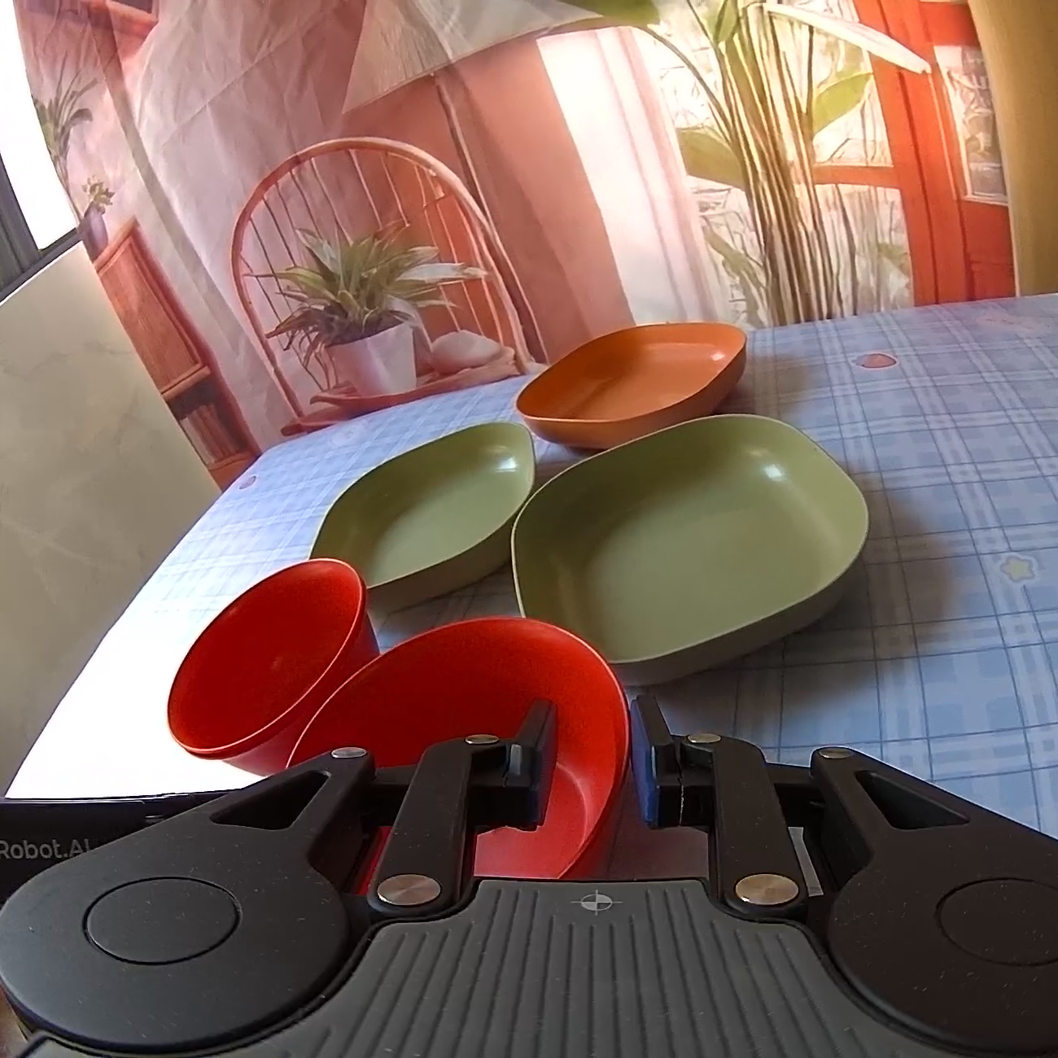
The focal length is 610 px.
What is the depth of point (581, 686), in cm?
17.0
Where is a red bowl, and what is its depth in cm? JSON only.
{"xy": [470, 677], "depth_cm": 19.4}
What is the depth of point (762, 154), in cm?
42.8
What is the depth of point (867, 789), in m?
0.081
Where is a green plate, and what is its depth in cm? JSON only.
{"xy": [683, 548], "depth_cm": 27.9}
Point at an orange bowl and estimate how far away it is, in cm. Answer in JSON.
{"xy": [628, 383], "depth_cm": 44.0}
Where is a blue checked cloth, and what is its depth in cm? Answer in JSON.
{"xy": [1049, 633], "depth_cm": 18.0}
